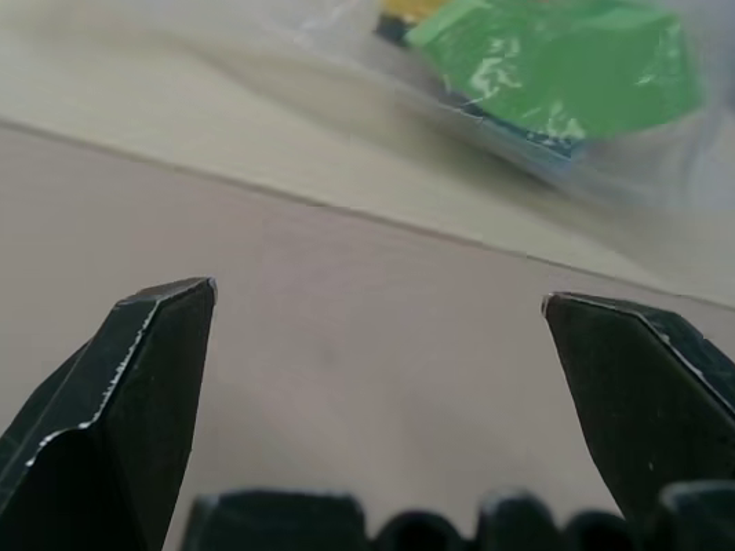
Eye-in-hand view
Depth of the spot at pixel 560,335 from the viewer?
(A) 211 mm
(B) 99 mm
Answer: B
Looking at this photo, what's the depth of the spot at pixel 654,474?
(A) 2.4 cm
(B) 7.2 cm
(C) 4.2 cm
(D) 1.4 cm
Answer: B
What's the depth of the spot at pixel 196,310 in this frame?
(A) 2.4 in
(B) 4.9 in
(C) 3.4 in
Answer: C
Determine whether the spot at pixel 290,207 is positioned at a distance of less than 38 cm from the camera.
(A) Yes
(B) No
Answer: A
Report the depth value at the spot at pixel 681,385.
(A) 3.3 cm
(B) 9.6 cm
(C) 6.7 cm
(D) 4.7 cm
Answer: C
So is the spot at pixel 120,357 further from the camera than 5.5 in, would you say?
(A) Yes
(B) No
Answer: B
